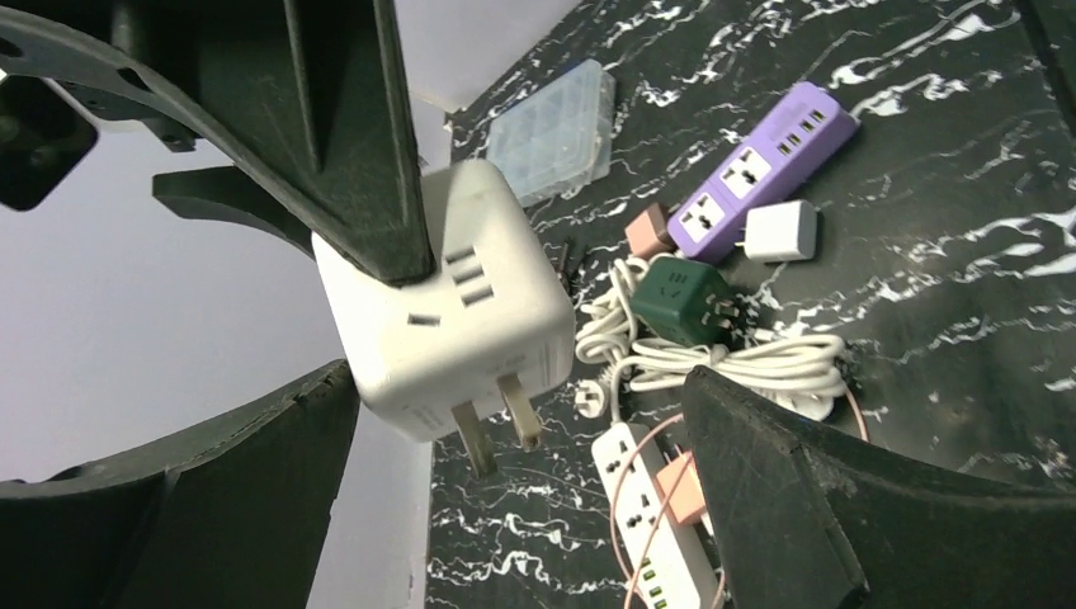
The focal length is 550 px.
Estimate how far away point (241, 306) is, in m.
0.704
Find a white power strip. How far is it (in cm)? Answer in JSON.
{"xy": [678, 580], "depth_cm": 40.8}
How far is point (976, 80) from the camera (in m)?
0.357
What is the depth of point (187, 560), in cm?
7.5
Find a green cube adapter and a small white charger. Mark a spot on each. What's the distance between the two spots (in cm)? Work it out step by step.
Green cube adapter: at (682, 298), depth ≈ 42.5 cm
Small white charger: at (457, 341), depth ≈ 13.1 cm
Gap across the image ≈ 13.7 cm
Depth gap = 42.5 − 13.1 = 29.4 cm
Total distance = √(gap across the image² + depth gap²) = √(13.7² + 29.4²) = 32.4 cm
